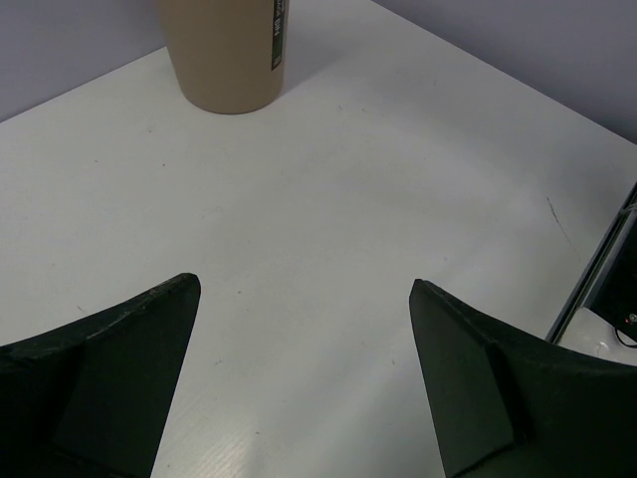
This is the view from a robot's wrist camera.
### Find the distance between pixel [579, 219] and the camera. (in centimeters) Leave out the unit.
52.2

### Looking at this photo, would you say pixel [466, 450] is nearer to the camera than pixel [363, 389]? Write 1 for yes and 0 for no.
1

### Is pixel [151, 400] more than 20 cm from where the picture was taken? Write 1 for yes and 0 for no.
0

### How far does the camera sit from pixel [293, 284] (centimeters)? Leave out the unit.
43.6

### How far from the camera would you say pixel [616, 250] is (centimeters)? Leave out the unit.
48.9

